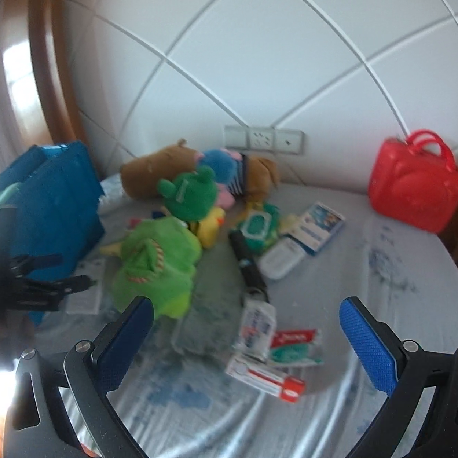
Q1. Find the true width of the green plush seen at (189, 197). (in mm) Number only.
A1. 116

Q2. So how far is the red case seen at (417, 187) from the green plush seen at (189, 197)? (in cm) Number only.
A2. 58.0

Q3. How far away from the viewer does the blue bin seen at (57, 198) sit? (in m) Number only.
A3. 0.327

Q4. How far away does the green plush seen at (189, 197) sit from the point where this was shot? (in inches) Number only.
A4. 16.9

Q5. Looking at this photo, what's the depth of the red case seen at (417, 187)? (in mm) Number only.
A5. 478

